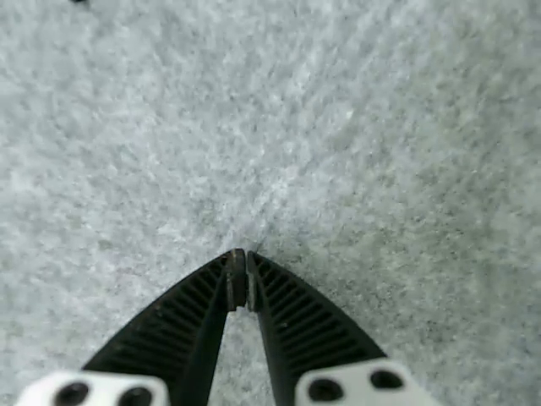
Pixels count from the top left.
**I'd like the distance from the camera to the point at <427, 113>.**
The point at <427, 113> sits about 11 cm away.

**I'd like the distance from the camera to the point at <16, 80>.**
Looks like 11 cm.

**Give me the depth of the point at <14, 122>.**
It's roughly 12 cm from the lens.

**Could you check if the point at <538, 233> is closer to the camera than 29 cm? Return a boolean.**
True

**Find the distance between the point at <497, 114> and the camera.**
Roughly 11 cm.

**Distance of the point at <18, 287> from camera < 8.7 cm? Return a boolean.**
False

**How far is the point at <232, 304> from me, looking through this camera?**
It's about 12 cm away.

